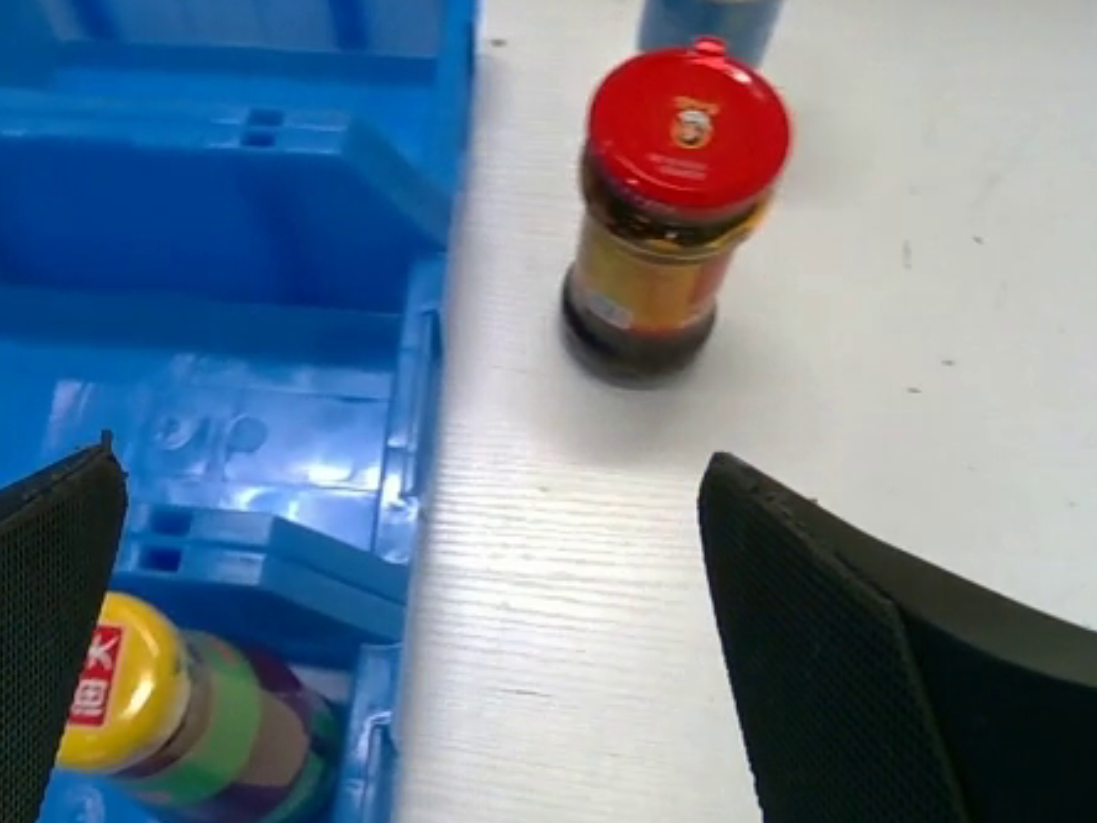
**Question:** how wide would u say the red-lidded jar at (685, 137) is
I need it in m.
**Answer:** about 0.058 metres

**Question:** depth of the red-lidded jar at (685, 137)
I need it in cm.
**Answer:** about 30.8 centimetres

